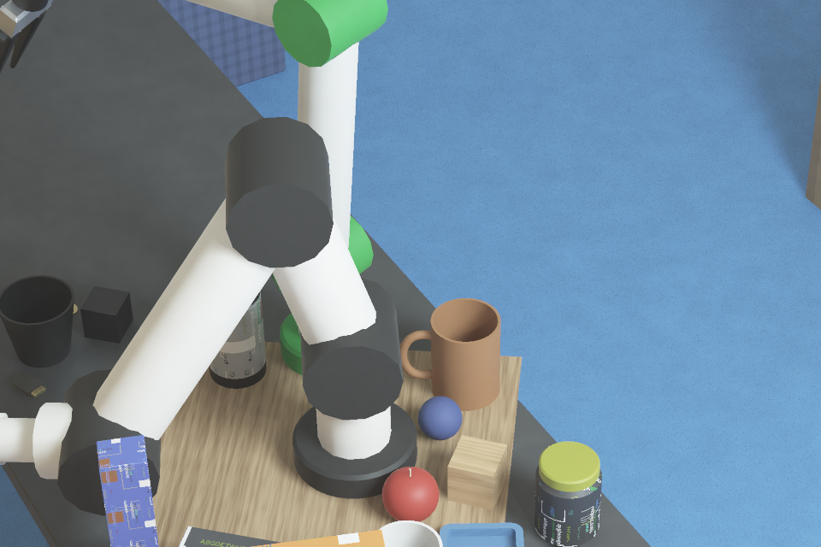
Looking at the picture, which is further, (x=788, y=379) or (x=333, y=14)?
(x=788, y=379)

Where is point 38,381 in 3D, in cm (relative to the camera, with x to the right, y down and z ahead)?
(-42.4, 12.3, 241.1)

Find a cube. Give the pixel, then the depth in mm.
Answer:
[107,314], 2448 mm

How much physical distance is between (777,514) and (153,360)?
1431mm

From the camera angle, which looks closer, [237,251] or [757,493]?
[237,251]

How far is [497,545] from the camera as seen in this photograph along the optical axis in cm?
220.9

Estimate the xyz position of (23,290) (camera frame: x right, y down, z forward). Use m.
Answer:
(-0.448, 0.019, 2.452)

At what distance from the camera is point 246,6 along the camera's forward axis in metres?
2.173

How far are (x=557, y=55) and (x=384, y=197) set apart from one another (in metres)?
0.576

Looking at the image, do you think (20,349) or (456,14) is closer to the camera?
(20,349)

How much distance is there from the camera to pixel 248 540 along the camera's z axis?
2.120 meters

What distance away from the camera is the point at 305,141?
2.076 m

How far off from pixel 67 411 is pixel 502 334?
1.501 meters

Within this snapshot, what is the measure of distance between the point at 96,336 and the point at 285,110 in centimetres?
168.4

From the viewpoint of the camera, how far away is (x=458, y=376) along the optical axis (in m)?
2.341

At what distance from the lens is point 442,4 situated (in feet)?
14.421

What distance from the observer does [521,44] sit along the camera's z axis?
427.3cm

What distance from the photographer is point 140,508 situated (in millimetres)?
2071
